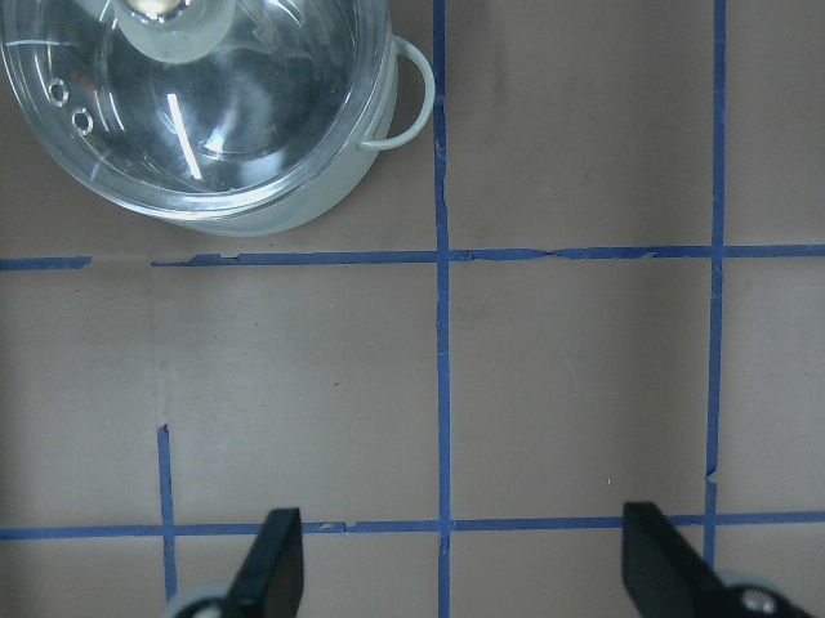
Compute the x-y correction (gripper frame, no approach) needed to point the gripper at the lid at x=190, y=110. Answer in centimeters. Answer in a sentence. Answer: The in-plane displacement from the gripper axis to the lid at x=190, y=110 amounts to 17.3 cm left and 17.5 cm up.
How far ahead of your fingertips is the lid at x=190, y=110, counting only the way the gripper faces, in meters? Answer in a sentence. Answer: In the gripper's forward direction, the gap from the tips to the lid at x=190, y=110 measures 0.281 m.
